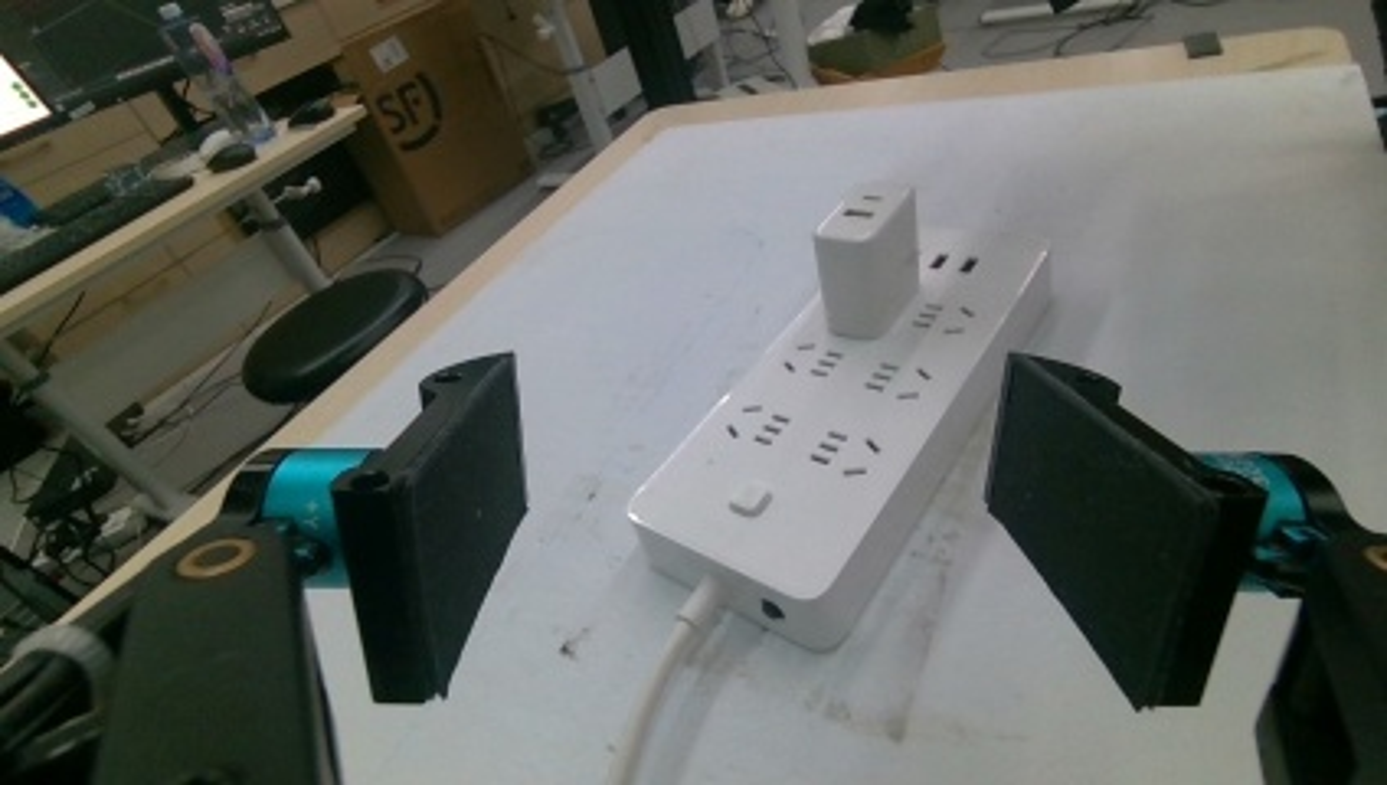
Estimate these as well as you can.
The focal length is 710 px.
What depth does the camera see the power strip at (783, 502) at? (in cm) about 24.6 cm
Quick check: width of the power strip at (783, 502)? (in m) about 0.088 m
